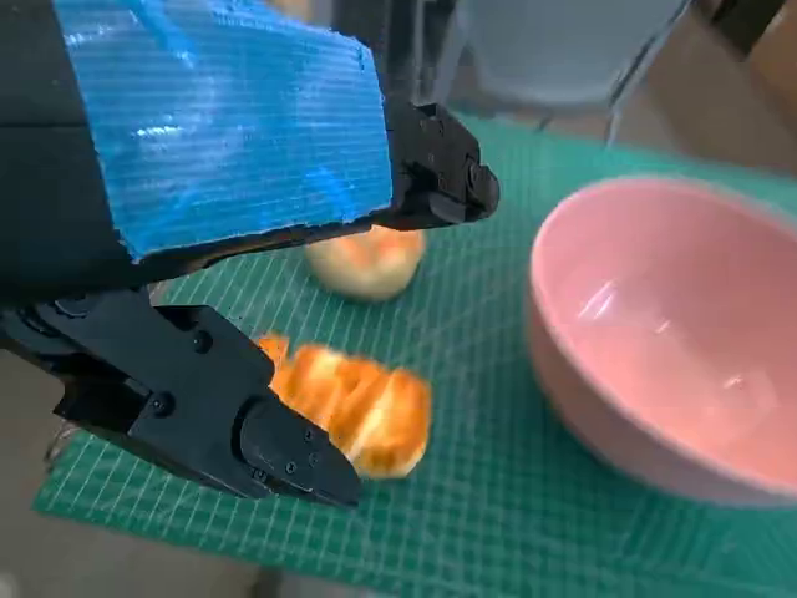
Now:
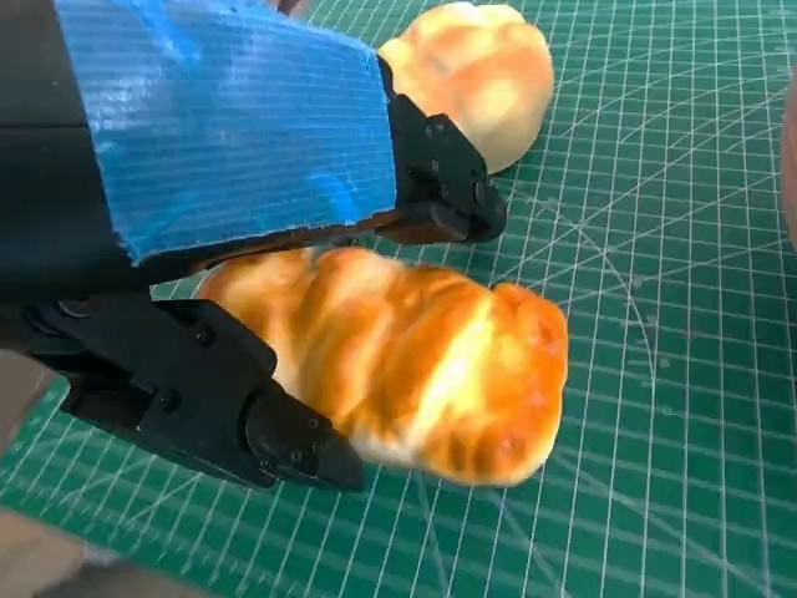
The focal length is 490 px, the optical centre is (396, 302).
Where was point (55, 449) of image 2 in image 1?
[90, 474]
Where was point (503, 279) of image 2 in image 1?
[393, 366]
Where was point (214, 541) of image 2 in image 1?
[221, 524]
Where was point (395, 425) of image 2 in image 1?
[346, 445]
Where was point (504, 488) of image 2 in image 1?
[394, 484]
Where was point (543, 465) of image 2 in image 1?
[414, 470]
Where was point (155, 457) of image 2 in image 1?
[172, 476]
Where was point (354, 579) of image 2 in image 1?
[311, 538]
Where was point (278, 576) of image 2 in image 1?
[265, 541]
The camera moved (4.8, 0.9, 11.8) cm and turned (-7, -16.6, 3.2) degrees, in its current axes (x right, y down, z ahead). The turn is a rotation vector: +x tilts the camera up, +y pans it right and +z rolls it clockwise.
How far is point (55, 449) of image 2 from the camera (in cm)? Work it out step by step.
Match in image 1: (90, 474)
Lens distortion: small
Corrected for the turn = (90, 474) rotated by (7, 16.6, -3.2) degrees = (274, 404)
Disparity in x = 274 − 55 = 219 px
Pixels from centre = 274 − 396 = -122 px
Depth = (focal length × move right − pixels from centre × move ahead) ÷ disparity = (490 × 4.8 − (-122) × 11.8) ÷ 219 = (2352 − (-1439.6)) ÷ 219 = 3791.6 ÷ 219 = 17.3 cm
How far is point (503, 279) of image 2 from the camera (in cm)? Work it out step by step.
Match in image 1: (393, 366)
Lens distortion: small
Corrected for the turn = (393, 366) rotated by (7, 16.6, -3.2) degrees = (540, 303)
Disparity in x = 540 − 503 = 37 px
Pixels from centre = 540 − 396 = 144 px
Depth = (focal length × move right − pixels from centre × move ahead) ÷ disparity = (490 × 4.8 − 144 × 11.8) ÷ 37 = (2352 − 1699.2) ÷ 37 = 652.8 ÷ 37 = 17.6 cm
